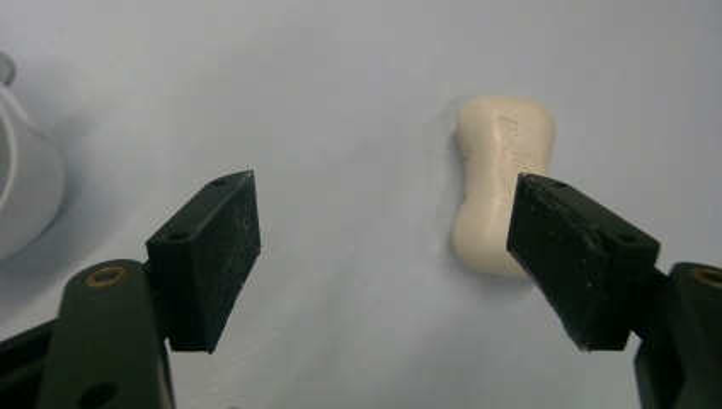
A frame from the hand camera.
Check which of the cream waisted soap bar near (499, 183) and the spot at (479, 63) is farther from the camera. spot at (479, 63)
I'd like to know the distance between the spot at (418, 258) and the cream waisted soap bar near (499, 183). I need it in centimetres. 5.6
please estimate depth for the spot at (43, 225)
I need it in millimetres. 177
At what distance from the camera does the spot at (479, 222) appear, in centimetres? 17.1
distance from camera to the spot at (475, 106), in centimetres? 18.9
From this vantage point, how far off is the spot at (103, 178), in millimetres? 198
